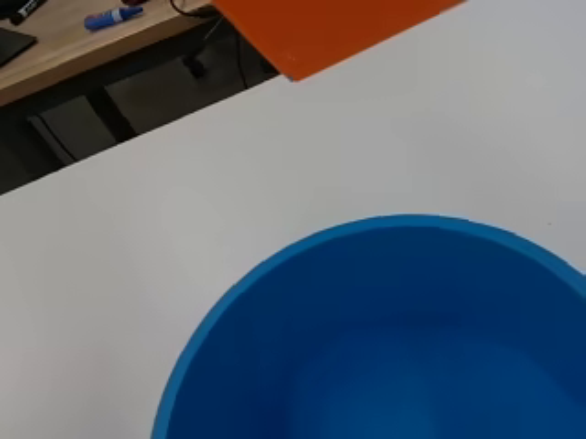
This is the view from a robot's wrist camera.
Operator: What's the camera depth reading for pixel (539, 72), in cm? Round it. Write numbers in words.
Robot: forty-one centimetres
Operator: Checking: how far is pixel (539, 72) from pixel (409, 165), in cm? Round it. Write numbers in words.
Robot: twelve centimetres
Operator: Not the pixel distance, the real one: how far is pixel (189, 235) from pixel (458, 79), in cm? Round it. Write numbers in words.
Robot: twenty-four centimetres
Operator: Does pixel (189, 235) fall at a range of less than 30 centimetres from the camera? Yes or no?
Robot: no
Operator: Need to know the nearer one: pixel (72, 42) or pixel (458, 79).
Robot: pixel (458, 79)
Operator: Work out how far pixel (480, 94) is from the camera's viewpoint. Give it in cm. Round it. Write numbers in words.
Robot: forty-one centimetres
